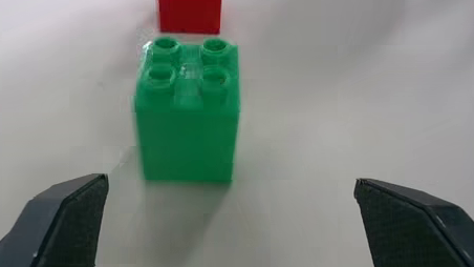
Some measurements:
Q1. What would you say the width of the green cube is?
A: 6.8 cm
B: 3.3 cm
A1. B

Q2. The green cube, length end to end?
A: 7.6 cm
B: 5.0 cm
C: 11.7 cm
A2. B

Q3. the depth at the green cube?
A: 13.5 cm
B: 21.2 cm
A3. A

